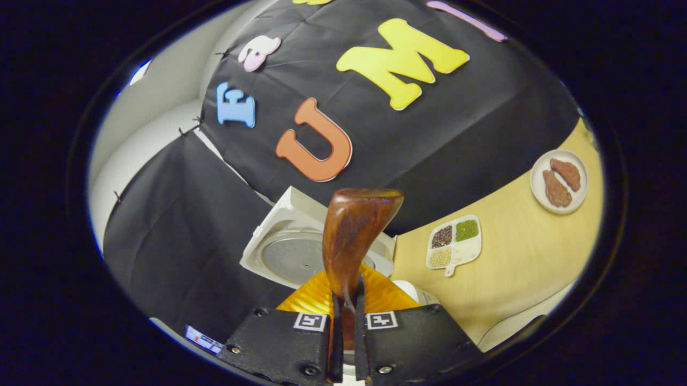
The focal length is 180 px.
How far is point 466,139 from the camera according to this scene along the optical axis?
398 millimetres

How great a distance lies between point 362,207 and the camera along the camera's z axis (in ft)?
0.239

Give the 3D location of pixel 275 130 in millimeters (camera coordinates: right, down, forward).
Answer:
(-263, -276, 589)

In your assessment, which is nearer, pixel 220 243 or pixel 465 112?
pixel 465 112

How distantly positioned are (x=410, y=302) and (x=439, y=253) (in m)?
0.398

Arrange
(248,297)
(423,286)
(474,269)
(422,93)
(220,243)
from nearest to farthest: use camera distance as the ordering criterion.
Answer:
(474,269)
(423,286)
(422,93)
(248,297)
(220,243)

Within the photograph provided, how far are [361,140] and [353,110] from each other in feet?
0.384

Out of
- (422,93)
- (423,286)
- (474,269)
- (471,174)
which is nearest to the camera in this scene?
(474,269)

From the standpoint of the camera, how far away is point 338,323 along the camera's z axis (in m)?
0.064

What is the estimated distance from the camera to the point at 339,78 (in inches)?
17.81

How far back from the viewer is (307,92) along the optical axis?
0.502m

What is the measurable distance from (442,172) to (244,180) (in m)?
0.825

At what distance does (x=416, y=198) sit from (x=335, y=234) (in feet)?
1.893

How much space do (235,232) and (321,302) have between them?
0.939 m

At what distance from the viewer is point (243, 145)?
2.096 ft

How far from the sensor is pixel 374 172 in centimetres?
58.6

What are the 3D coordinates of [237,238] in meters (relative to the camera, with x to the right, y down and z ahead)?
(-0.582, 0.282, 0.793)

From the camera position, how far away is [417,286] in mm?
361

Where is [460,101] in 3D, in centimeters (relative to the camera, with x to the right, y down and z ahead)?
(32.9, -29.8, 33.7)

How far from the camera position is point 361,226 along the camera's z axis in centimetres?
7.6

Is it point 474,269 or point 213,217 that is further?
point 213,217

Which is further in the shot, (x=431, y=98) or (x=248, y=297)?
(x=248, y=297)

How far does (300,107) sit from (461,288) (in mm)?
764
